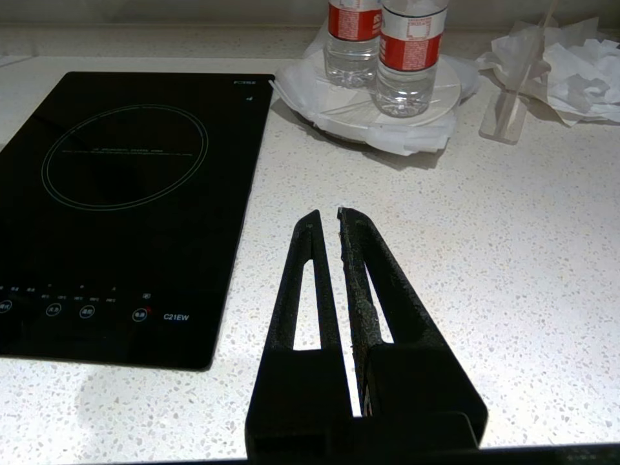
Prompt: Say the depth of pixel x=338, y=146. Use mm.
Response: Roughly 485 millimetres.

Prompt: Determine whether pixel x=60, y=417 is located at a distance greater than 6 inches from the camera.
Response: Yep

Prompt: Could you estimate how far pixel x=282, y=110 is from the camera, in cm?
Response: About 53.3 centimetres.

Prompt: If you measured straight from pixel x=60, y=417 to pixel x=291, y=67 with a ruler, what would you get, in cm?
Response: The distance is about 43.6 centimetres.

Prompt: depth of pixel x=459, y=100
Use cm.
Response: Close to 49.0 centimetres.

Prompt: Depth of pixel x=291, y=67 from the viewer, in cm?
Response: I'd estimate 51.9 centimetres.

